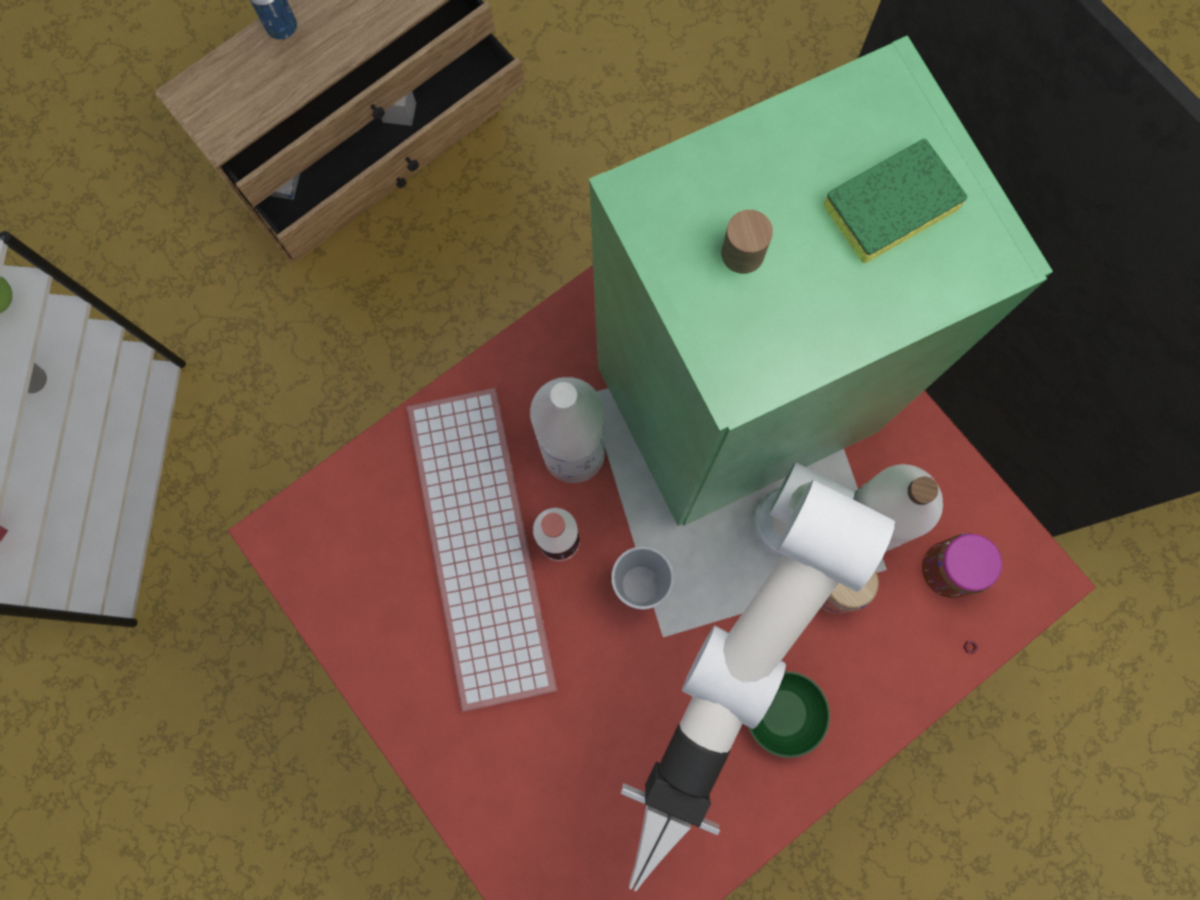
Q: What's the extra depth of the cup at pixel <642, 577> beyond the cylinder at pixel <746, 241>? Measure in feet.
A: 1.9 ft
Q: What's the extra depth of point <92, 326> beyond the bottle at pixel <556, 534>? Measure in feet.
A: 3.0 ft
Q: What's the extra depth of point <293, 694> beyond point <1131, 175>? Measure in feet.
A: 3.5 ft
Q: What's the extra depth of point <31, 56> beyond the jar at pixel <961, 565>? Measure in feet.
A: 4.4 ft
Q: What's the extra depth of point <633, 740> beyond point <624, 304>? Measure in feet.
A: 1.1 ft
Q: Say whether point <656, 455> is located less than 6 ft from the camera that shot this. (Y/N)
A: Y
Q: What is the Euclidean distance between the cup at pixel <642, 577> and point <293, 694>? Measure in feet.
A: 4.0 ft
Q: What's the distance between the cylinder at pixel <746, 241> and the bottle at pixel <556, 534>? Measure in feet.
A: 1.8 ft
